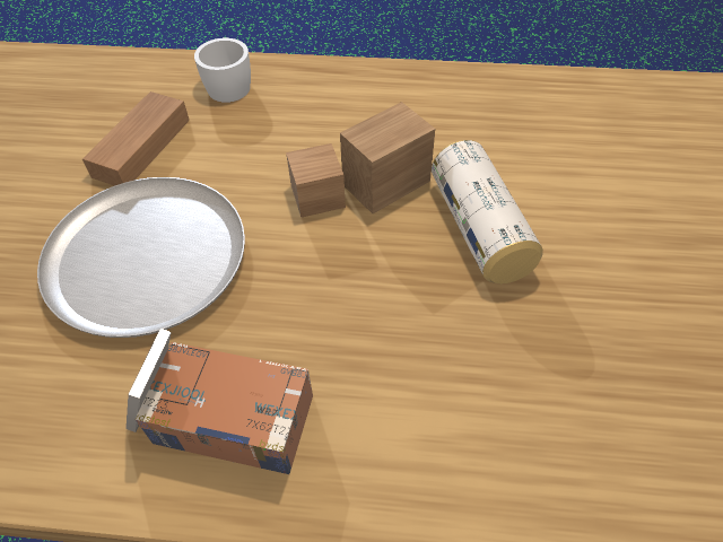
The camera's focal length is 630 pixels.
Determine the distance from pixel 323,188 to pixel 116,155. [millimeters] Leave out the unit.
210
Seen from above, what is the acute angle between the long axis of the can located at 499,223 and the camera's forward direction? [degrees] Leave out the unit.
15
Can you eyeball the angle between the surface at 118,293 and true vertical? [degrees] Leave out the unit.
90
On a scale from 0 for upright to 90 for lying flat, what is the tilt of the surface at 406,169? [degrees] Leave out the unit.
0
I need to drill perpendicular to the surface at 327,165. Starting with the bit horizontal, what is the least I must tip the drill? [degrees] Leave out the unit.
90
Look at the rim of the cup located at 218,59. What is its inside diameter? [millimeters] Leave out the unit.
48
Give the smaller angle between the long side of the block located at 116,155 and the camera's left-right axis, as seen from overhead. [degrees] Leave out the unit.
66
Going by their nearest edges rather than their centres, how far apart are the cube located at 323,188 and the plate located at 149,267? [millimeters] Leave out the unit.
54
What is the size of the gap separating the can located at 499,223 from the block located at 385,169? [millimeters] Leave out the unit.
4
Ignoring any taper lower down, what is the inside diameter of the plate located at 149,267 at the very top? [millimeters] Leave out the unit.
177
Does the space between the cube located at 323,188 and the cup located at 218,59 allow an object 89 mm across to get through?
Yes
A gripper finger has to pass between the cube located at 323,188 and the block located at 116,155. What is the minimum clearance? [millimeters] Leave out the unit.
147
